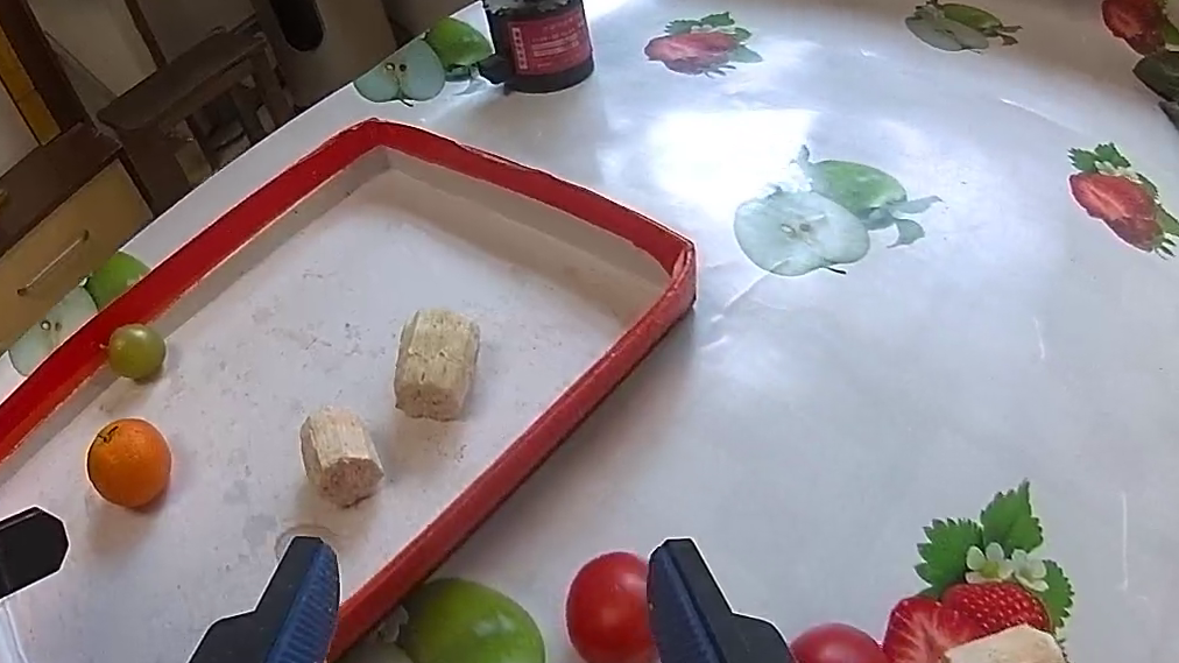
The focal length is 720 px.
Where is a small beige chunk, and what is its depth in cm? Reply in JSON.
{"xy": [337, 448], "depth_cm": 23.0}
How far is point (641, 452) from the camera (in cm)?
23.5
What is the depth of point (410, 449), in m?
0.253
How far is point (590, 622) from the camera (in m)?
0.179
